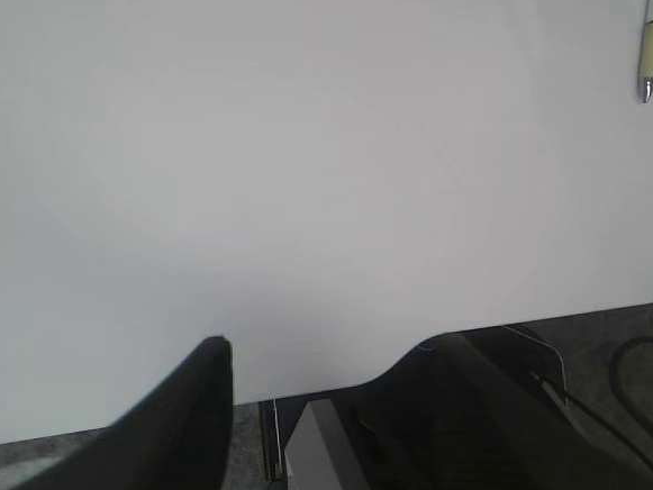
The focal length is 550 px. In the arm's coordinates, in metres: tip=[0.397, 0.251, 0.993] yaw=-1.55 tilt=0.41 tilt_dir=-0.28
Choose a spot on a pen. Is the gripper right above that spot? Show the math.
Pen: at (644, 76)
Where the gripper would land: (280, 289)
Gap right in the picture ≈ 0.240 m
Gap up in the picture ≈ 0.141 m
Picture right, in the arm's axes = (cos(yaw), sin(yaw)) = (cos(-1.55), sin(-1.55)) = (0.021, -1.000)
Picture up, in the arm's axes = (-sin(yaw), cos(yaw)) = (1.000, 0.021)
Move = gap right × picture right + gap up × picture up = 0.240 × (0.021, -1.000) + 0.141 × (1.000, 0.021) = (0.146, -0.237) m
New position = tip + move = (0.397, 0.251) + (0.146, -0.237) = (0.543, 0.014) m
Distance to move = √(0.146² + (-0.237)²) = 0.278 m
Lined up (within 0.02 m)? 0.278 ≥ 0.02, so no
